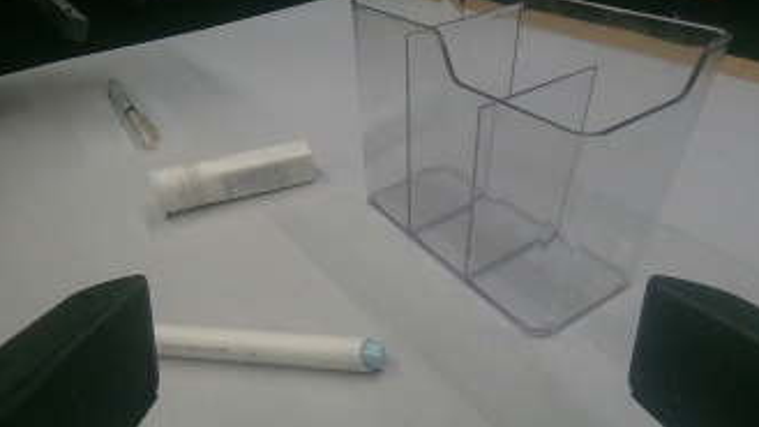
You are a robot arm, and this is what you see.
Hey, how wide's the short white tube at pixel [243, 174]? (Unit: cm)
Something like 2.4 cm.
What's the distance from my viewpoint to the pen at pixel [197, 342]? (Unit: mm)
Somewhere near 194 mm.
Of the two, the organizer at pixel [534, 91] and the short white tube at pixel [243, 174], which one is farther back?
the short white tube
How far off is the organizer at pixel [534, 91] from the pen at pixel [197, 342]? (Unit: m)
Looks like 0.155 m.
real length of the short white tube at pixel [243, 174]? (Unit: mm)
It's about 86 mm long.
